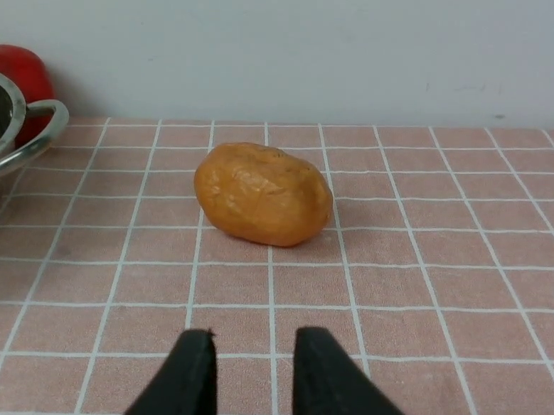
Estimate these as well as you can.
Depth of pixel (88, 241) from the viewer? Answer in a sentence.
Along the camera's viewing axis, pixel (88, 241) is 38.1 centimeters out.
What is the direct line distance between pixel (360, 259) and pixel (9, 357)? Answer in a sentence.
The segment joining pixel (360, 259) and pixel (9, 357) has a length of 19.5 centimeters.
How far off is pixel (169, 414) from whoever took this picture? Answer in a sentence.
From the lens, pixel (169, 414) is about 8.3 centimeters away.
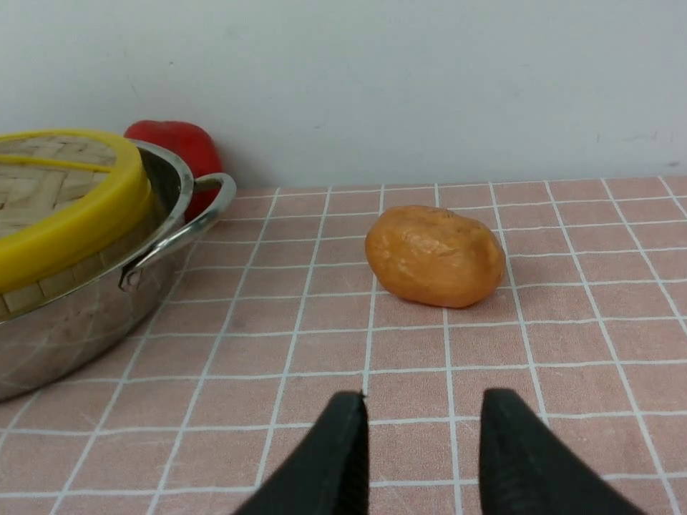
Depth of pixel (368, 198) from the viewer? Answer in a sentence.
Along the camera's viewing axis, pixel (368, 198) is 50.2 centimeters out.
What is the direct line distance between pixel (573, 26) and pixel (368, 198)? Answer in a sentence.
The segment joining pixel (573, 26) and pixel (368, 198) has a length of 19.1 centimeters.
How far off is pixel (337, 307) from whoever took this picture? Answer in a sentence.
From the lens, pixel (337, 307) is about 39.1 centimeters away.
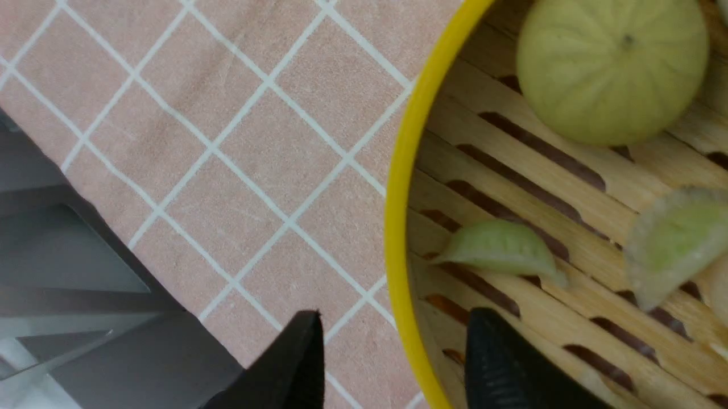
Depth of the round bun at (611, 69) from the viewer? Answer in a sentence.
Along the camera's viewing axis, the round bun at (611, 69) is 16.3 centimeters out.
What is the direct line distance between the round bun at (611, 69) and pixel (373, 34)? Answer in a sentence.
The segment joining the round bun at (611, 69) and pixel (373, 34) has a length of 9.9 centimeters.
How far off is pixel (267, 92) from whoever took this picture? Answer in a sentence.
From the lens, pixel (267, 92) is about 23.3 centimeters away.
